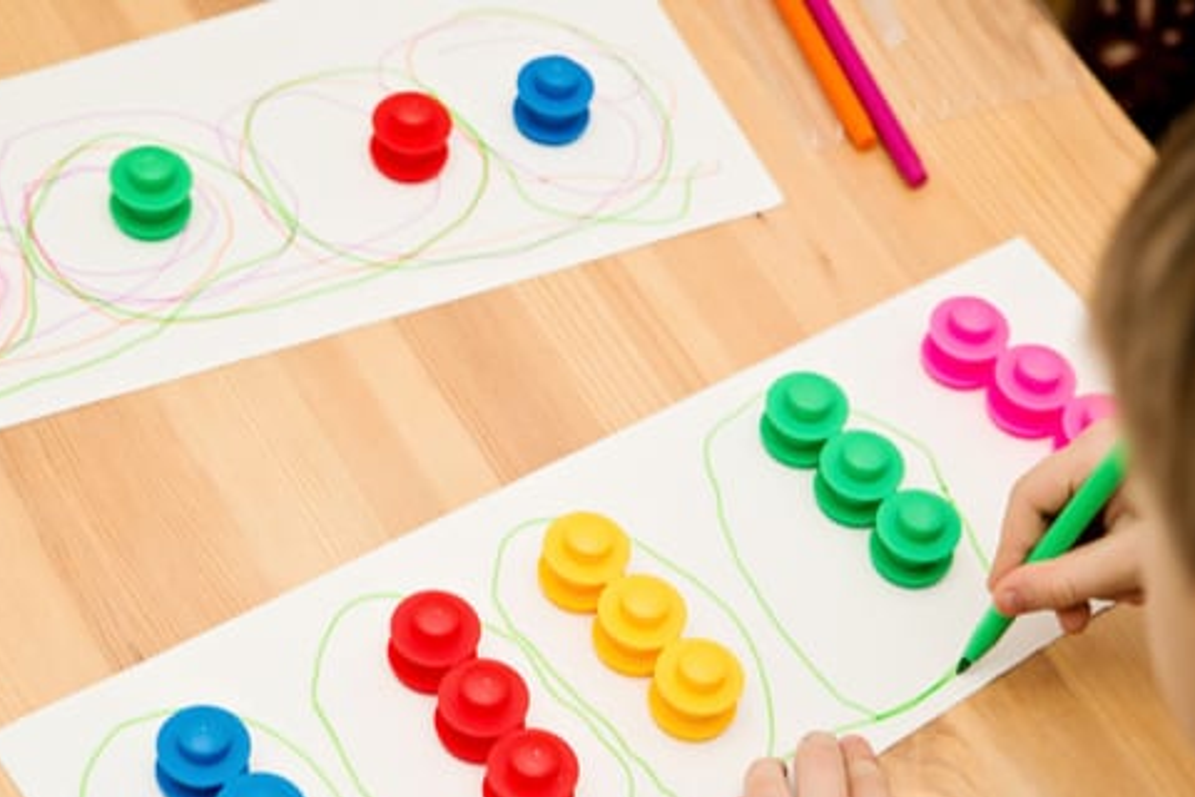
The white paper sheet seen at (626,780) and the green marker seen at (1054,544) are 14 cm apart.
